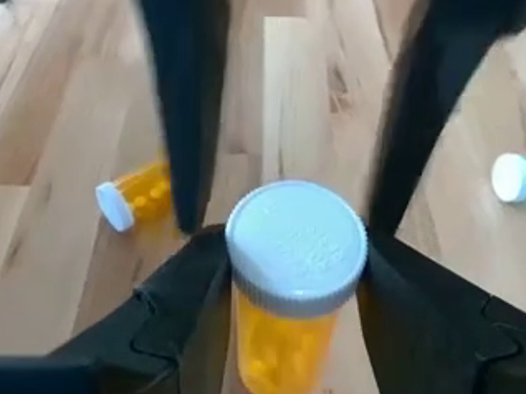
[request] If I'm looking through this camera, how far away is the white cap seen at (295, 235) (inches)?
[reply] Around 3.8 inches.
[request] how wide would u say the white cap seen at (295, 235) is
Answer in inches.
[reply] 1.0 inches
